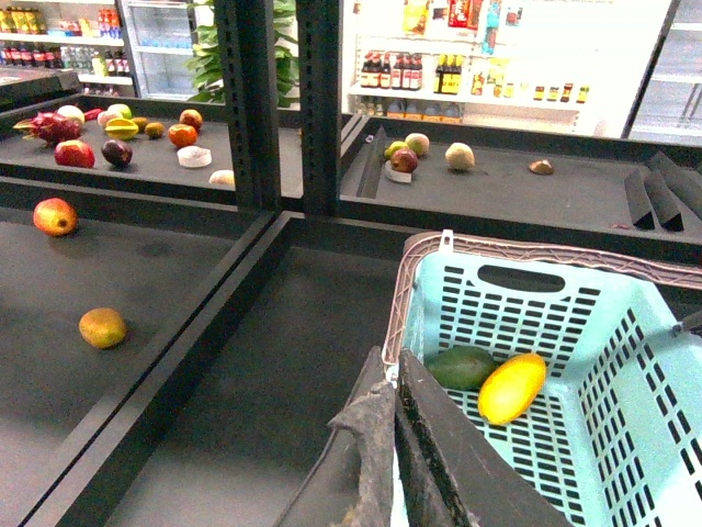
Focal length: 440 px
**Question:** Am I right that the point at (305, 201) is closer to the camera than the mango near (512, 388), or not?
**Answer:** no

**Question:** Am I right that the point at (250, 113) is closer to the camera than the point at (664, 267), or not?
**Answer:** no

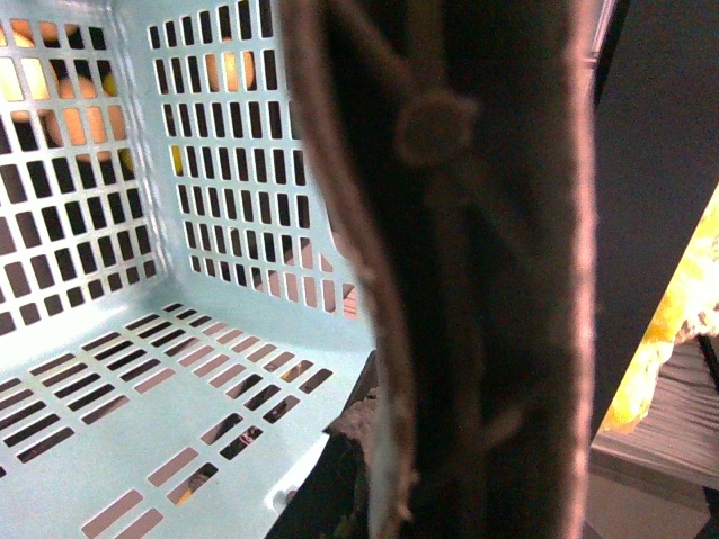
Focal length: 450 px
**Question:** Am I right that the point at (273, 250) is closer to the camera than the point at (224, 50), or not?
**Answer:** no

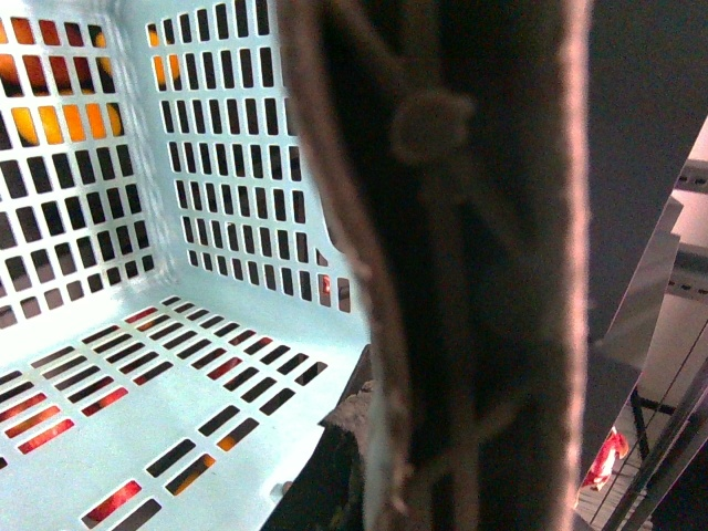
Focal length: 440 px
**Question:** Am I right that the point at (647, 96) is closer to the camera than the point at (166, 289), or not?
**Answer:** yes

